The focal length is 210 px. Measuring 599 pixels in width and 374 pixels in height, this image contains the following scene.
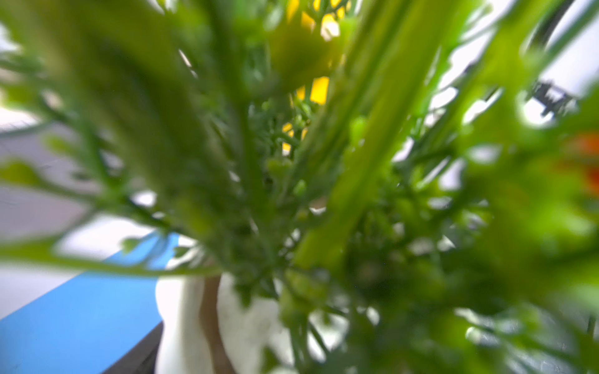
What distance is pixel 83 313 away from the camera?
0.291m

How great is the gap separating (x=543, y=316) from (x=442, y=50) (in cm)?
5.7

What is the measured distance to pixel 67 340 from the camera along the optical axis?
0.267 m

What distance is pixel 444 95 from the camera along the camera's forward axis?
0.192 feet

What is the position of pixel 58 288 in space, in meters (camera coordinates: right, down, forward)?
(-0.373, 0.149, 0.321)

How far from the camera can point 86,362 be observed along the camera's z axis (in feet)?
0.812

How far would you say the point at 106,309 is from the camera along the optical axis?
0.291m

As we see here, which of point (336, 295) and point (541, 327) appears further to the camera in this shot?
point (336, 295)

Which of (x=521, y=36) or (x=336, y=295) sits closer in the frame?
(x=521, y=36)

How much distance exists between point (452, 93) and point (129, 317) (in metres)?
0.398

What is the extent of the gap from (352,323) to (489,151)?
6.2 centimetres

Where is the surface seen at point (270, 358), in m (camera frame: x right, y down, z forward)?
(-0.013, 0.066, 0.085)

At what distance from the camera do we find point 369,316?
67 millimetres

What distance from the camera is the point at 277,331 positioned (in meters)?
0.104

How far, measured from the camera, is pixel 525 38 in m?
0.044

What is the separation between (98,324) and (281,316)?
354 mm
